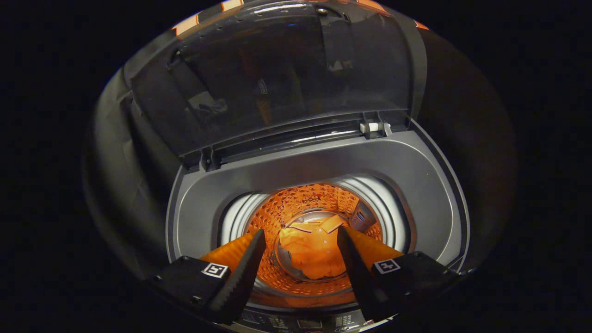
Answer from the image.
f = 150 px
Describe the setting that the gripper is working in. The gripper is over the open top of a grey appliance that looks like a top-loading washing machine, with dark surroundings.
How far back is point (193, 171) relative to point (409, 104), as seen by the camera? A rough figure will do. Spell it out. four centimetres
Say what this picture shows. A two-fingered gripper reaches toward the orange-lit, perforated drum of what looks like a top-loading washing machine with its dark see-through lid raised.
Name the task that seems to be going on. Loading or unloading a washing machine
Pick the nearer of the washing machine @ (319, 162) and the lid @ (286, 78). the lid
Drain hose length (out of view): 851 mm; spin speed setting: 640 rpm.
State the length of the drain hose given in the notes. The drain hose is 851 mm long.
